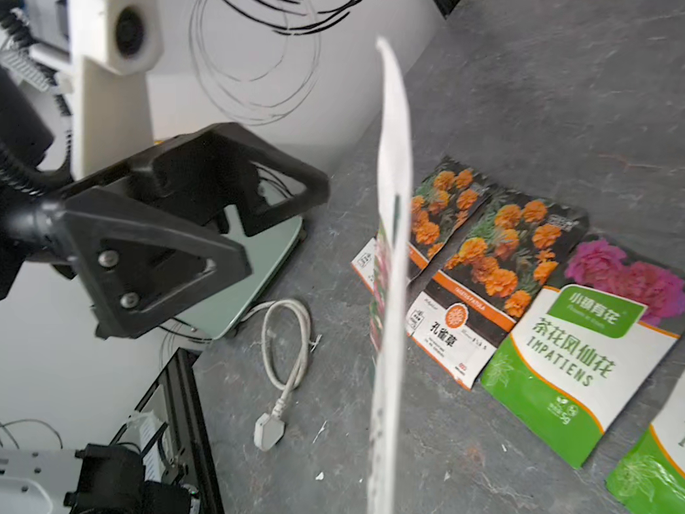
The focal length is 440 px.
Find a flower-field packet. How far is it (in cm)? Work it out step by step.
Location: (609, 315)
Opposite edges: (525, 423), (651, 260)
Size in the image = √((651 - 525)² + (423 - 260)²) = 206 px
True size ≈ 14.6 cm
Distance = focal length · true size / size in the image = 440 · 14.6 / 206 = 31.2 cm
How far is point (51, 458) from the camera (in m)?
0.45
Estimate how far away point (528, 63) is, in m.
0.52
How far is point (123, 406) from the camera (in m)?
0.79
